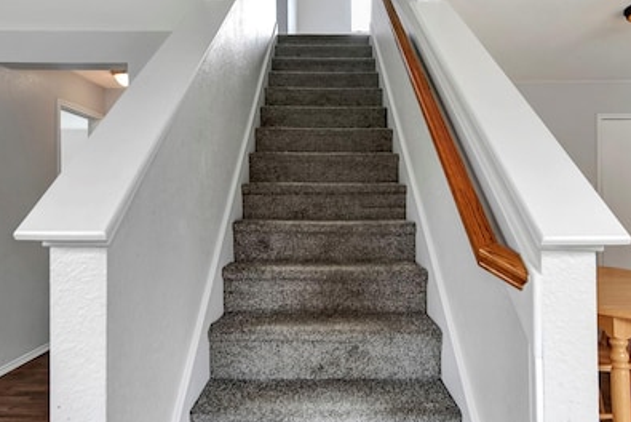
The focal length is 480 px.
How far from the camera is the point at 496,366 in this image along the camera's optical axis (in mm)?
1229

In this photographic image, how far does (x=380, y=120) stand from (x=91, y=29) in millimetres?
2080

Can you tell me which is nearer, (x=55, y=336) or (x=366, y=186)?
(x=55, y=336)

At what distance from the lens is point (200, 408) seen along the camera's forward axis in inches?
60.1

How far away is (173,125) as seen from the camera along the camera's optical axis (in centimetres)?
140

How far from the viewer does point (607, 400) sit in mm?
2680

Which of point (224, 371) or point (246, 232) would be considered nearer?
point (224, 371)

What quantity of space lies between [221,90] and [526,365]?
1.58 meters

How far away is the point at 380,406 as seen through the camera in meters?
1.52

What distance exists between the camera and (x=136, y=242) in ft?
3.90

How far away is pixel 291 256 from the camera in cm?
220

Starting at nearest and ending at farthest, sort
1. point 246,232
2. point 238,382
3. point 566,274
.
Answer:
point 566,274 < point 238,382 < point 246,232

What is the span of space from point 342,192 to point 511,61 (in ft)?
8.10

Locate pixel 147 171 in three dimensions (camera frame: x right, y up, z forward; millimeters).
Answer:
(-428, 100, 1231)

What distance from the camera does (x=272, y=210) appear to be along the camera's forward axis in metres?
2.44

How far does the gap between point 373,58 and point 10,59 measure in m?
2.60

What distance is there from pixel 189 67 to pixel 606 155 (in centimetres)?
441

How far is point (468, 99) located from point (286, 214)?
1299mm

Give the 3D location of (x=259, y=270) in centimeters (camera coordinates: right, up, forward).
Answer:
(-23, -25, 196)

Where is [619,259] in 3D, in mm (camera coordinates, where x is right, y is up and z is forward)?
(2944, -473, 4559)

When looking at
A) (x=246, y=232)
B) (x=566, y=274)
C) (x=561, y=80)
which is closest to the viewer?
(x=566, y=274)

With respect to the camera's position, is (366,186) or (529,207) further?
(366,186)

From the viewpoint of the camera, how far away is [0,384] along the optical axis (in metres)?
3.21
